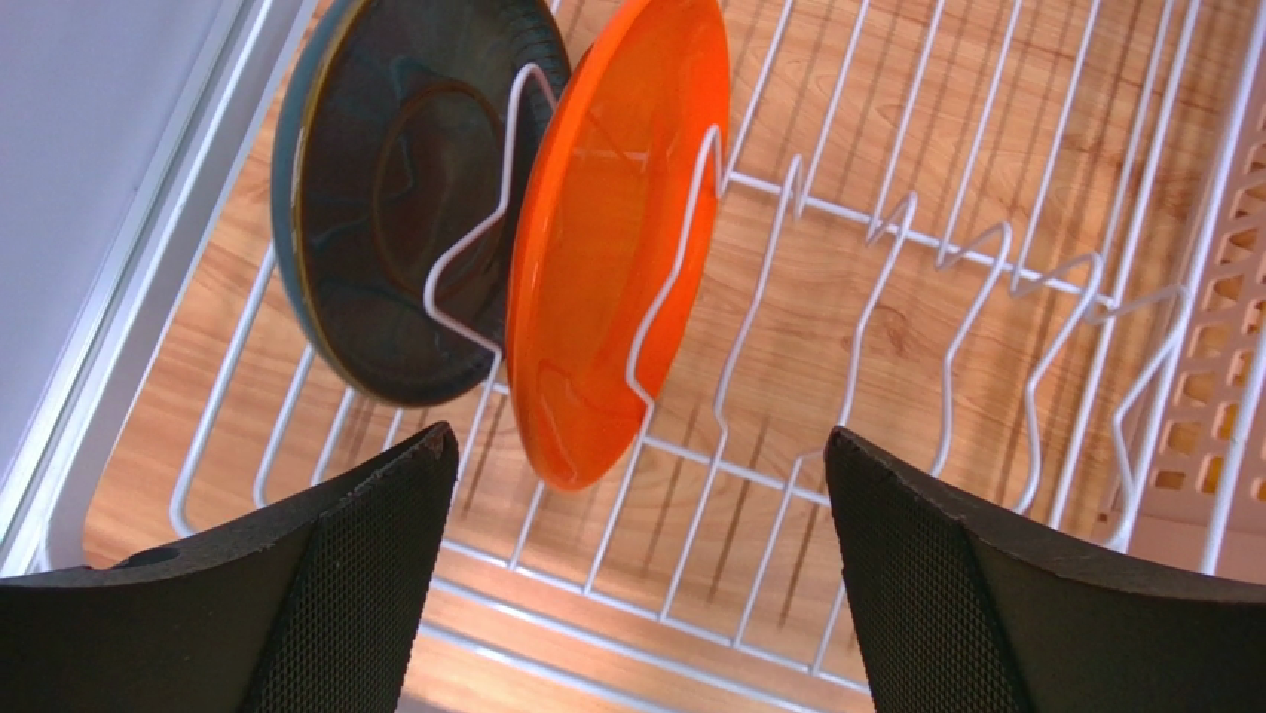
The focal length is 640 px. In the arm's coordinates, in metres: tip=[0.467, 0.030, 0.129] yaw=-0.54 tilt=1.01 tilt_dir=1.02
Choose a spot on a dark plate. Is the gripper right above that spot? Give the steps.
Dark plate: pixel (388, 147)
Going straight down, the gripper lands at: (635, 445)
Gap right in the image ≈ -0.072 m
Gap up in the image ≈ 0.081 m
Image right, in the arm's axes = (cos(yaw), sin(yaw)) = (cos(-0.54), sin(-0.54)) = (0.858, -0.514)
Image up, in the arm's axes = (-sin(yaw), cos(yaw)) = (0.514, 0.858)
Move = gap right * image right + gap up * image up = -0.072 * (0.858, -0.514) + 0.081 * (0.514, 0.858) = (-0.020, 0.107) m
Goal = tip + move = (0.467, 0.030) + (-0.020, 0.107) = (0.447, 0.137) m
Distance to move = sqrt((-0.020)^2 + 0.107^2) = 0.109 m
Lined up (within 0.02 m)? 0.109 >= 0.02, so no
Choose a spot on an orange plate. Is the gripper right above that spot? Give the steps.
Orange plate: pixel (644, 103)
Going straight down, the gripper lands at: (635, 445)
Gap right in the image ≈ 0.000 m
Gap up in the image ≈ 0.093 m
Image right, in the arm's axes = (cos(yaw), sin(yaw)) = (cos(-0.54), sin(-0.54)) = (0.858, -0.514)
Image up, in the arm's axes = (-sin(yaw), cos(yaw)) = (0.514, 0.858)
Move = gap right * image right + gap up * image up = 0.000 * (0.858, -0.514) + 0.093 * (0.514, 0.858) = (0.048, 0.080) m
Goal = tip + move = (0.467, 0.030) + (0.048, 0.080) = (0.515, 0.110) m
Distance to move = sqrt(0.048^2 + 0.080^2) = 0.093 m
Lined up (within 0.02 m)? 0.093 >= 0.02, so no
